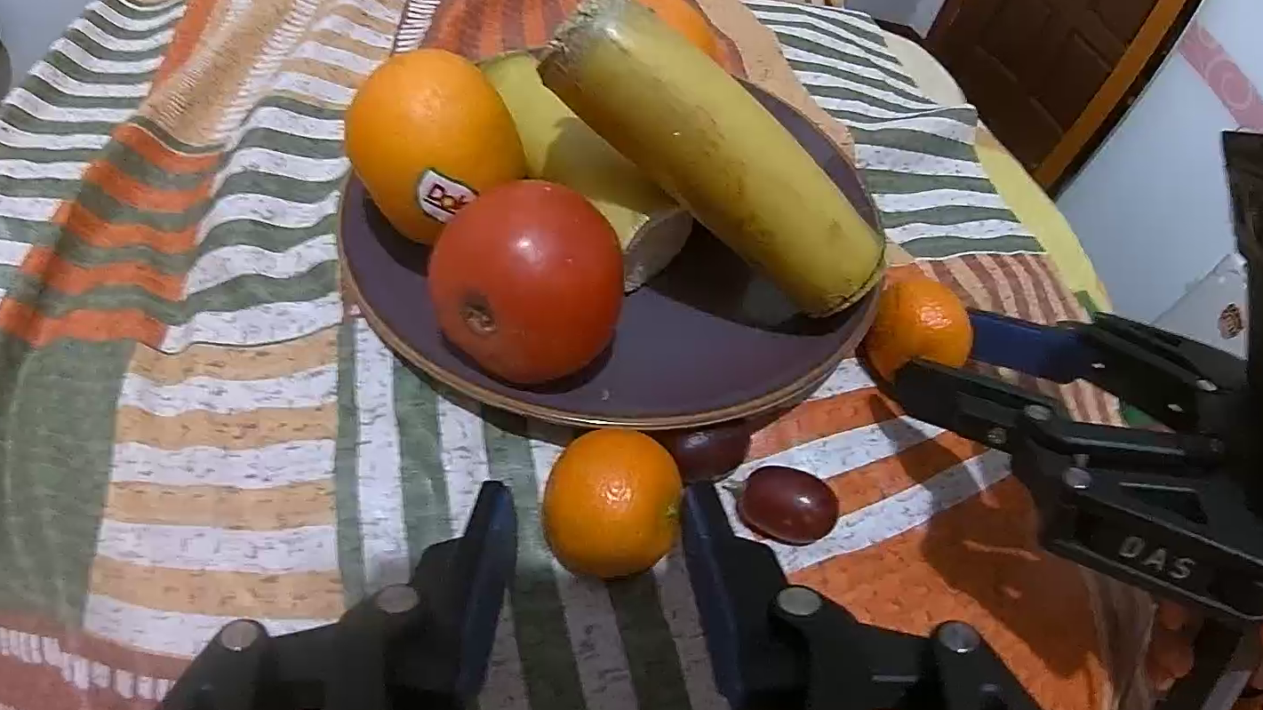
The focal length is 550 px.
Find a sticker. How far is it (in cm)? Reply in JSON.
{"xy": [445, 196], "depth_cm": 13.5}
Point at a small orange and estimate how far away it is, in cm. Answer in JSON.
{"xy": [614, 502], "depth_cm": 10.9}
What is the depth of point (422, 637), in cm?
7.1
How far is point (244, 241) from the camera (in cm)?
16.0
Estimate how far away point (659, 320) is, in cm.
16.5
